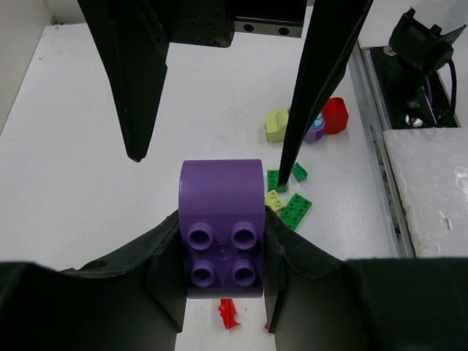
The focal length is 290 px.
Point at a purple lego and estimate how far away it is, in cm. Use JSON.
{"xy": [221, 197], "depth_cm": 10.5}
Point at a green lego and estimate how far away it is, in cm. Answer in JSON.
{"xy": [297, 206], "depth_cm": 44.6}
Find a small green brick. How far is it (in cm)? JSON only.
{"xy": [300, 173], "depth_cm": 46.4}
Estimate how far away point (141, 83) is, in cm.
14.2
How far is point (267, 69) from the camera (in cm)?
58.2
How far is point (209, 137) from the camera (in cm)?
52.1
